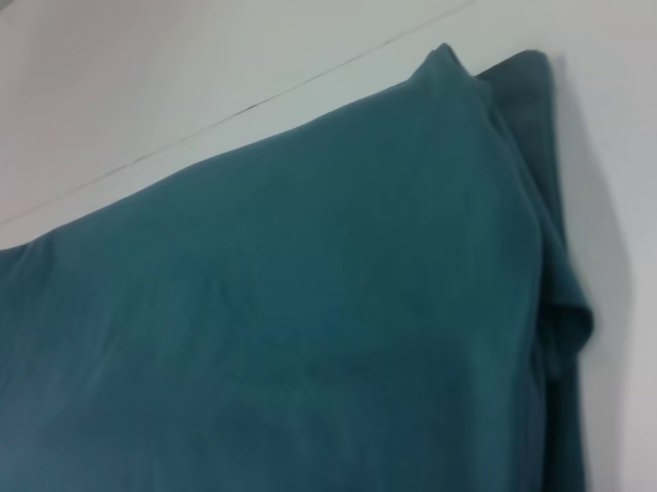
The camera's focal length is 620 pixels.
**Question:** is point (170,238) further away than 60 centimeters from cam
**Answer:** no

**Question:** More than 10 centimeters between the camera and point (320,251)?
**Answer:** yes

**Question:** How far from the camera would you say point (129,382) is, in centimetres?
**Answer:** 35.2 centimeters

**Question:** How far does the camera sit from point (77,319), in centimetres?
**Answer:** 42.2 centimeters

**Question:** Compute the depth of point (611,319) in camera coordinates. I need it in centimetres.
**Answer:** 22.1 centimeters

